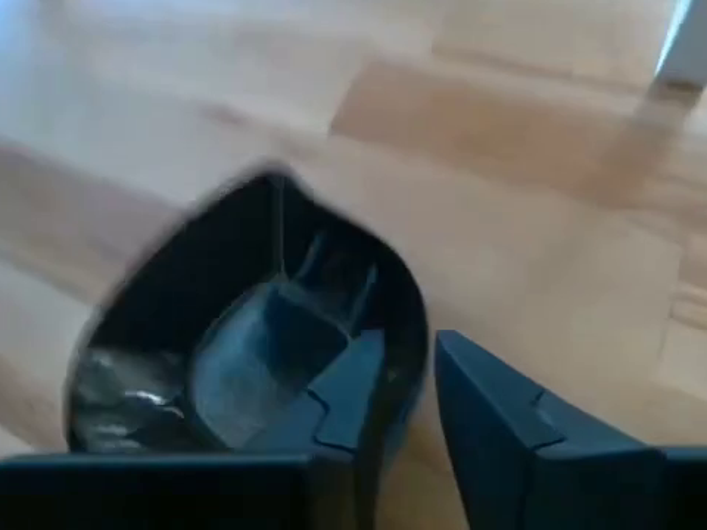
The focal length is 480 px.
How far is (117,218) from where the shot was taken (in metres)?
0.185

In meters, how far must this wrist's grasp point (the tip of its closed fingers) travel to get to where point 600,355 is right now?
0.059

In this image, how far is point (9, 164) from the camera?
0.211 m

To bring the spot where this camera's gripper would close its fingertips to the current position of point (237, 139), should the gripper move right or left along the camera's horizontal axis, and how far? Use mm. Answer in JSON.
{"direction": "left", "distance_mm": 60}

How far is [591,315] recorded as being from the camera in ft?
0.443

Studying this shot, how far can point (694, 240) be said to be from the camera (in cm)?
13.8

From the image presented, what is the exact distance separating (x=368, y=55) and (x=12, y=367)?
17.6cm

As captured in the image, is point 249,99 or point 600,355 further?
point 249,99

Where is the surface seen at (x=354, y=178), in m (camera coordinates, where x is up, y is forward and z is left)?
(0.031, 0.171, 0.000)

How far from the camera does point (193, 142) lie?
0.638ft

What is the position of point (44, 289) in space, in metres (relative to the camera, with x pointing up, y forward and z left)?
(-0.009, 0.178, 0.113)

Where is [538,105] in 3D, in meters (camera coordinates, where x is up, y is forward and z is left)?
(0.057, 0.168, -0.066)

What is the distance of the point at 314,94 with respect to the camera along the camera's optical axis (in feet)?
0.629

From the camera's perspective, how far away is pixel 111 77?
0.731ft

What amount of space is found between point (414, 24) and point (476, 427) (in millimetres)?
176

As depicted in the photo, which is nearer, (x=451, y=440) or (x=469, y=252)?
(x=451, y=440)

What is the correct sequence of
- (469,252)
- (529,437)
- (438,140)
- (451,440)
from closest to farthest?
(529,437), (451,440), (469,252), (438,140)

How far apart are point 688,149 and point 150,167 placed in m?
0.195

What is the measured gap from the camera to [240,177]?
182 mm

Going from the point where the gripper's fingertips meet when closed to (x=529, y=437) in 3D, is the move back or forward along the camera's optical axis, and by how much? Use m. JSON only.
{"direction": "back", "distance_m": 0.049}

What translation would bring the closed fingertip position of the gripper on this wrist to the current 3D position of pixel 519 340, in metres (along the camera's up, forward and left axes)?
(-0.003, 0.028, -0.034)

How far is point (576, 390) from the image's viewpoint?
12.8cm

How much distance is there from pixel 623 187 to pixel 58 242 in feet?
0.671

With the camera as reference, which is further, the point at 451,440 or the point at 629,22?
the point at 629,22

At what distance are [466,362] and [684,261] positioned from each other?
0.310 ft

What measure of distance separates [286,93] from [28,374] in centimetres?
13.9

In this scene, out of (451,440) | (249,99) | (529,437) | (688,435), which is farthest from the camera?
(249,99)
